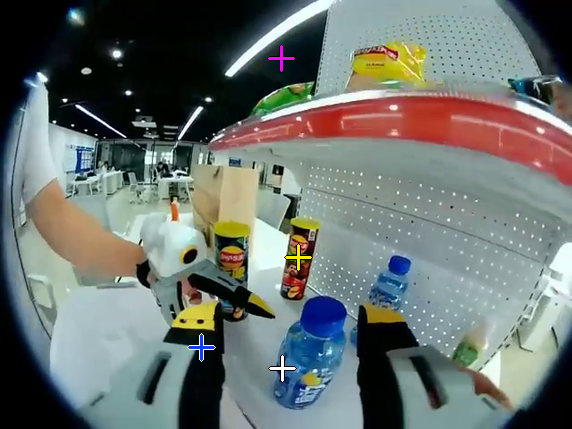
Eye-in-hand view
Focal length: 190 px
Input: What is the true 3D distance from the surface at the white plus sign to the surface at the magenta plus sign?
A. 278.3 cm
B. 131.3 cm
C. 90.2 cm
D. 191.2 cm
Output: A
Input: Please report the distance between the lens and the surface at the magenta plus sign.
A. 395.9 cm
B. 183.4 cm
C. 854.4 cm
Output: B
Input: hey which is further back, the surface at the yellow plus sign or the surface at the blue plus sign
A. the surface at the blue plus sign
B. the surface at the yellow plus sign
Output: B
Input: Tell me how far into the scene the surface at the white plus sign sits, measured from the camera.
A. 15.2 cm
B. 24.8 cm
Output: A
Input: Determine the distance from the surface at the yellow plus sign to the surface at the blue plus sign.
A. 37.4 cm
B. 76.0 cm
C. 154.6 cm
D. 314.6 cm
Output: A
